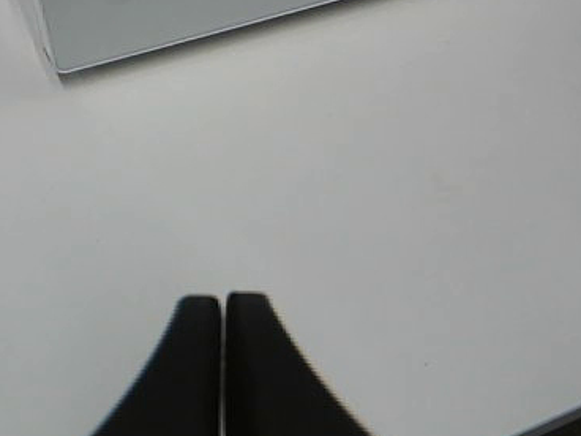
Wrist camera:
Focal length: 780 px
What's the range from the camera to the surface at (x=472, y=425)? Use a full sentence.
The distance from the camera to the surface at (x=472, y=425) comes out to 38.5 centimetres.

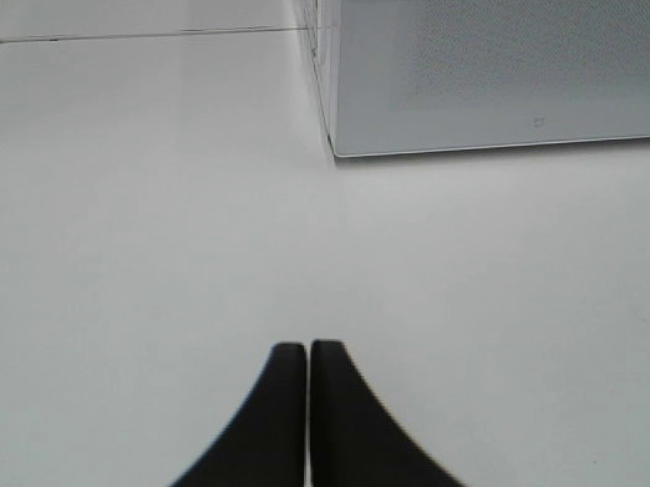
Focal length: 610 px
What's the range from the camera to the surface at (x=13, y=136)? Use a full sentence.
The distance from the camera to the surface at (x=13, y=136) comes out to 56.3 centimetres.

